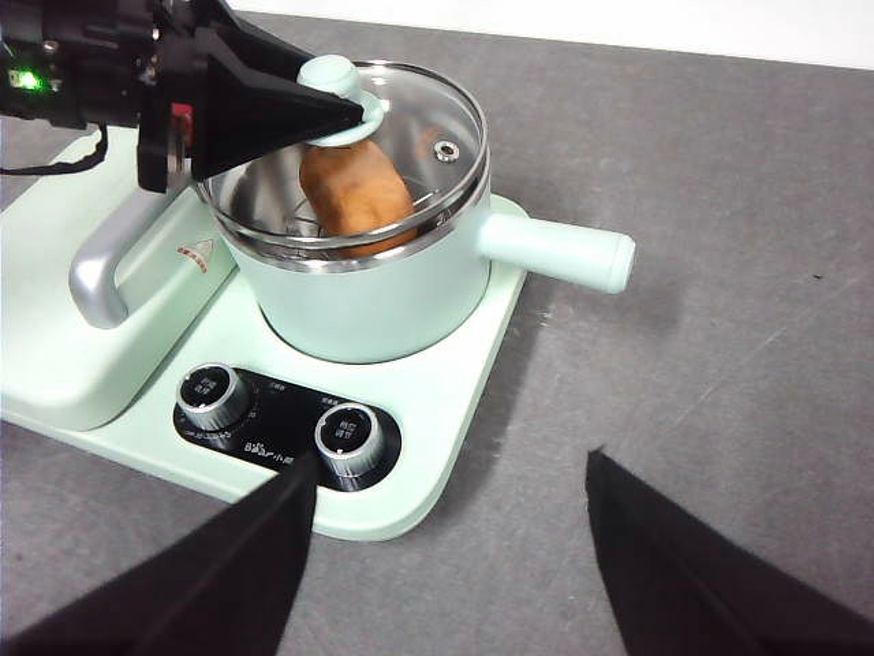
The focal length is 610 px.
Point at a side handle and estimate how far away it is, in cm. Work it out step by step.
Position in the image: (560, 252)
Endpoints: (479, 230), (631, 268)
Size in the image = √((631 - 479)² + (268 - 230)²) = 157 px
Actual size ≈ 8.3 cm
Depth = focal length × actual size / size in the image = 610 × 8.3 / 157 = 32.2 cm
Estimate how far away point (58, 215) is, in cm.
41.9
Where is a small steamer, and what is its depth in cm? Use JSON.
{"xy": [370, 293], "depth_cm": 31.6}
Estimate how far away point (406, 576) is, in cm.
34.2
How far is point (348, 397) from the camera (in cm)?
35.0
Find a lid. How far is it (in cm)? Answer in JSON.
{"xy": [411, 123], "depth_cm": 36.7}
